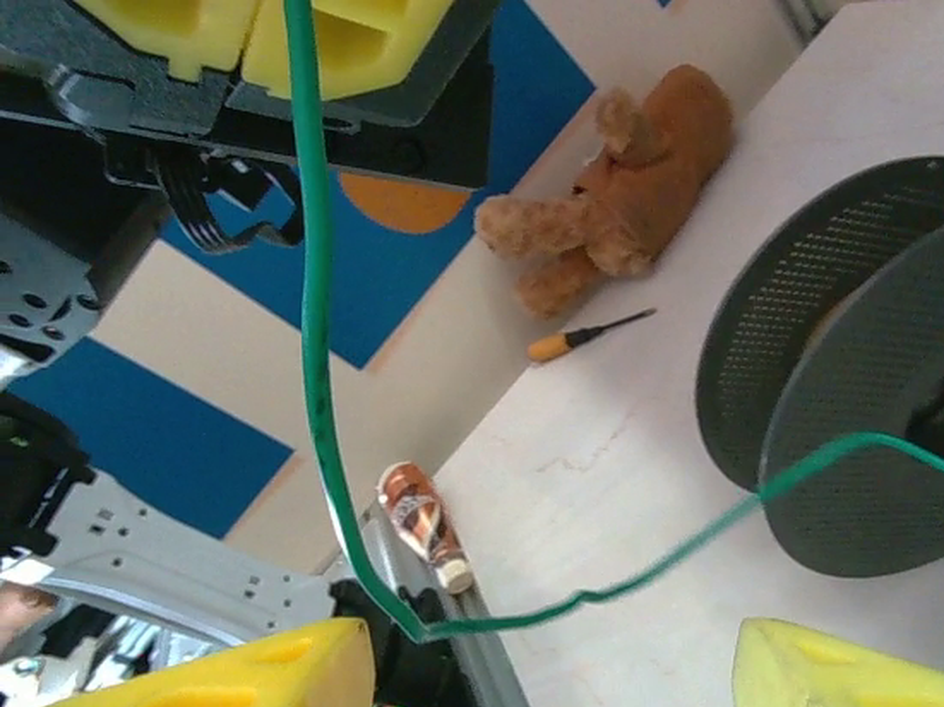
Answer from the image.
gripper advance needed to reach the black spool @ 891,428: 19.1 centimetres
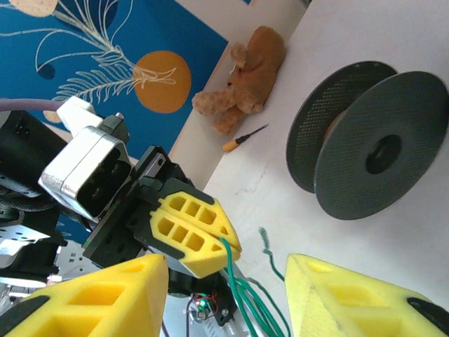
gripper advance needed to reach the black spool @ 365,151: 22.6 centimetres
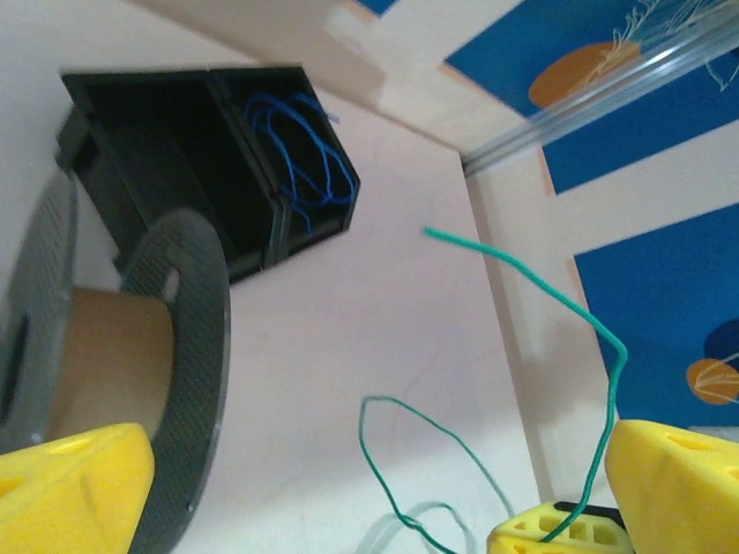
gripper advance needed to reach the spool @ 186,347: 11.6 centimetres
